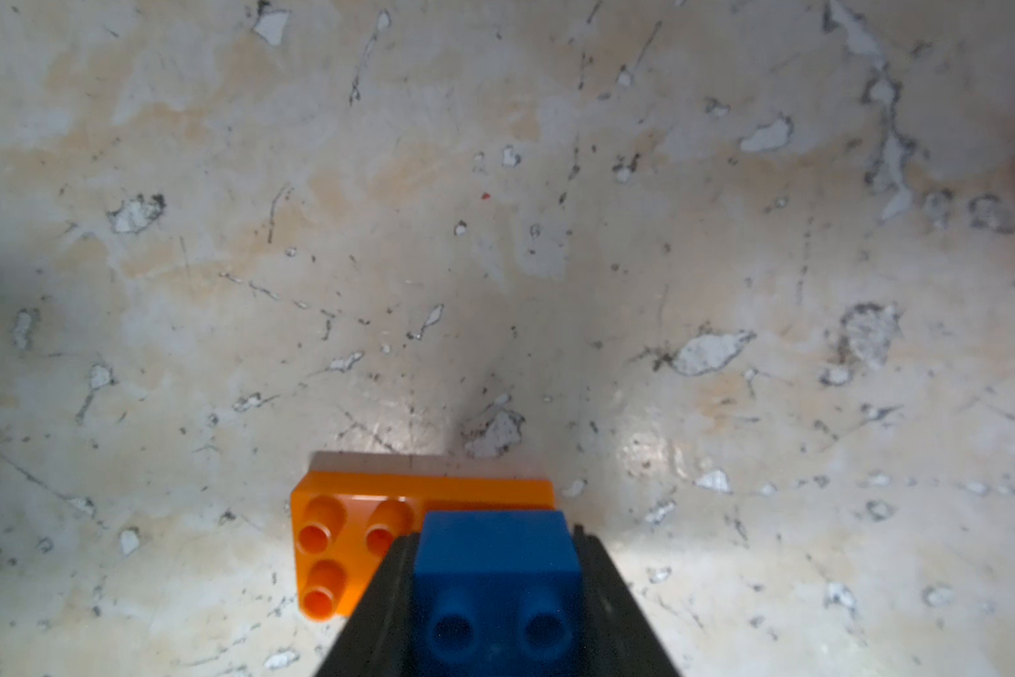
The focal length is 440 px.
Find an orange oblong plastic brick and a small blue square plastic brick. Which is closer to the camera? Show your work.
Orange oblong plastic brick: pixel (353, 511), depth ≈ 9.8 cm
Small blue square plastic brick: pixel (496, 571), depth ≈ 7.3 cm
Compare the depths: 7.3 < 9.8
Closer: small blue square plastic brick
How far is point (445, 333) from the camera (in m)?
0.105
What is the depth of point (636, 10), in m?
0.091
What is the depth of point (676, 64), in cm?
9.3
